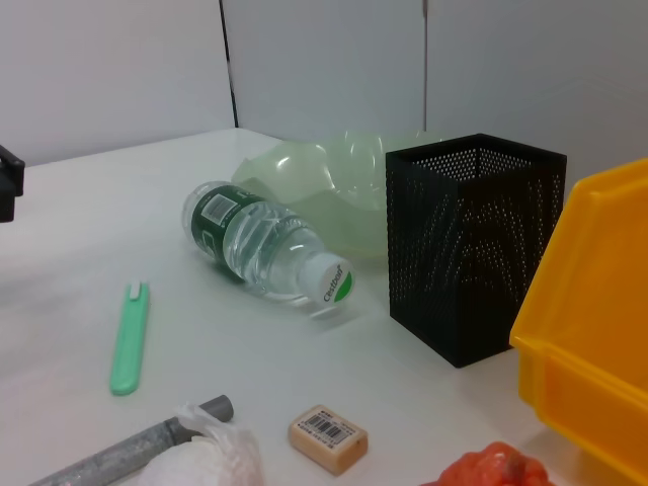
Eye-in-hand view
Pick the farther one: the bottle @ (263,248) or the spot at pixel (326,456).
The bottle @ (263,248).
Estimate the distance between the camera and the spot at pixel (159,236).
~55.3 cm.
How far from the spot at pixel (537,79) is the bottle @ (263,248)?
~28.0 cm.
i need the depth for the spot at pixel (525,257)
~33.9 cm.
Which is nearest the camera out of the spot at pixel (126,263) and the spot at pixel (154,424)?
The spot at pixel (154,424).
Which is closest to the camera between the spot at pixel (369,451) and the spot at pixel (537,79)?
The spot at pixel (369,451).
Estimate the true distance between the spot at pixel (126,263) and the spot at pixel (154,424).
~21.4 cm.
